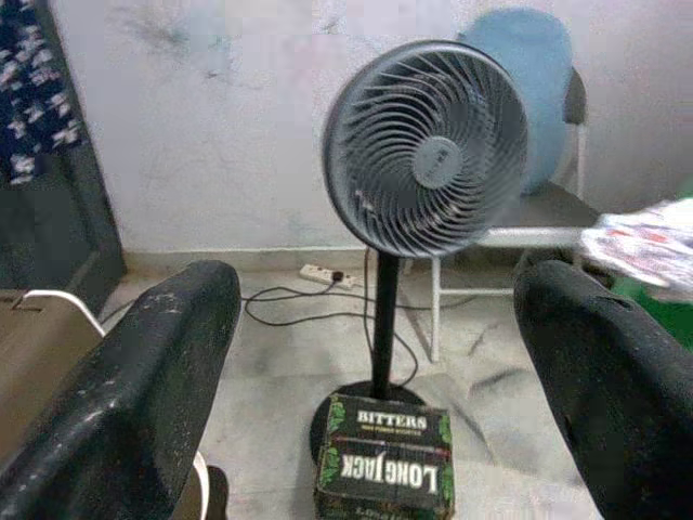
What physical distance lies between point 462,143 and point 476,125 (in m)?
0.03

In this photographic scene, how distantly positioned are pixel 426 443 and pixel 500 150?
522mm

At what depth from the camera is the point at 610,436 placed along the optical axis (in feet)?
0.22

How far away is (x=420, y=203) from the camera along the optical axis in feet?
1.82

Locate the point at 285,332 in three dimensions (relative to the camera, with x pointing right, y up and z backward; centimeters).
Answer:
(-17.7, -19.5, -121.1)

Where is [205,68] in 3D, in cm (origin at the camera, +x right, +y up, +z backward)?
(-37.1, 49.3, -112.8)

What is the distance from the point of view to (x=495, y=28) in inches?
42.94

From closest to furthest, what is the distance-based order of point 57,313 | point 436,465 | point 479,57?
point 57,313, point 479,57, point 436,465

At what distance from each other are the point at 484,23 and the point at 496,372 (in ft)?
2.89

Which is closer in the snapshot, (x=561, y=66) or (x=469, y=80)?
(x=469, y=80)

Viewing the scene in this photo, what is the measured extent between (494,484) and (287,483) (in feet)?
1.35

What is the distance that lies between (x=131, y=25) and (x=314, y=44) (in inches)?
17.37

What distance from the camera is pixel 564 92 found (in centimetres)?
113.5

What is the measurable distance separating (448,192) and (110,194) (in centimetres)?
109.0

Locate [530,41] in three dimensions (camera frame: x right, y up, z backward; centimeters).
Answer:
(44.9, 54.6, -109.2)

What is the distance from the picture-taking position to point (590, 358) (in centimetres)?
7.2

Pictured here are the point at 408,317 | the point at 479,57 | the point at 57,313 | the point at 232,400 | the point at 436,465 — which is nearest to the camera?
the point at 57,313

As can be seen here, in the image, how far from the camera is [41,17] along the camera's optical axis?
0.98 meters

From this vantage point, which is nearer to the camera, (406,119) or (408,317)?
(406,119)

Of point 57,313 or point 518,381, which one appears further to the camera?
point 518,381

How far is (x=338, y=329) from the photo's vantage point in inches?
48.40

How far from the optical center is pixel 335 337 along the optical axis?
120.4 centimetres

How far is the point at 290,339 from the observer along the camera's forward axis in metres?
1.19
